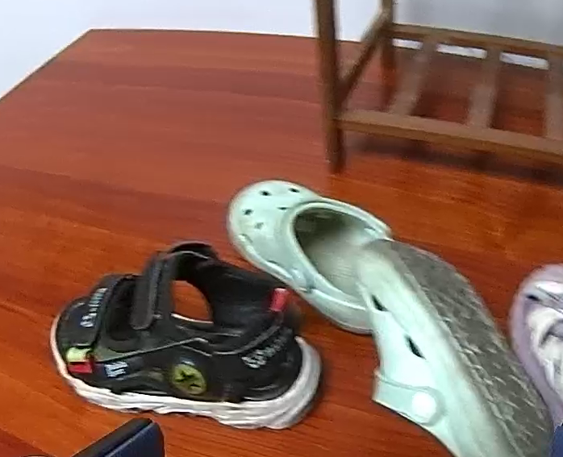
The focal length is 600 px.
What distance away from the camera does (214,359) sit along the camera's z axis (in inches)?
13.36

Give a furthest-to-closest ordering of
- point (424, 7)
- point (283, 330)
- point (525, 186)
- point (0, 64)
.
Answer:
point (0, 64) > point (424, 7) > point (525, 186) > point (283, 330)

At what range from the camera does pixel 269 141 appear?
2.025 ft

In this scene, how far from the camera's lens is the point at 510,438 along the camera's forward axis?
0.28m

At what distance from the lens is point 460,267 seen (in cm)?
45.5

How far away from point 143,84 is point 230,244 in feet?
1.14

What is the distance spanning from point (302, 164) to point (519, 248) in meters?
0.22

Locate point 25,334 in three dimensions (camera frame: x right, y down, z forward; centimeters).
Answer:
(-21.1, 8.2, 45.8)

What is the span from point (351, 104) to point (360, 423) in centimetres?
39.1

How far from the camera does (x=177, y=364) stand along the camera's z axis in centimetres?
34.7

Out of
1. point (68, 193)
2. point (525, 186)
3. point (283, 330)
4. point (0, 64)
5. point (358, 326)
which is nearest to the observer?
point (283, 330)

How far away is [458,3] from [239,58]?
0.29 meters

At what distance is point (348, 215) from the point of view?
43.4 cm

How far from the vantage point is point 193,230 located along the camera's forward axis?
0.53 metres

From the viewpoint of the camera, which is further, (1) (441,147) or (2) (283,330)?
(1) (441,147)

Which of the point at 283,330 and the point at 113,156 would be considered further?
the point at 113,156

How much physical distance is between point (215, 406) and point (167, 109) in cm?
42.6

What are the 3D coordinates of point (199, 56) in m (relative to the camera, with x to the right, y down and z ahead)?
(-0.114, -0.234, 0.796)

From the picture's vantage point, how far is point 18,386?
41.8 centimetres

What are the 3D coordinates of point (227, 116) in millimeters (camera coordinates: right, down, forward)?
(-61, -125, 665)

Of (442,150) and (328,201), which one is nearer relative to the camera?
(328,201)

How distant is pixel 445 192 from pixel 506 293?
0.13 m

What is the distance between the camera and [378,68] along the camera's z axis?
714 millimetres
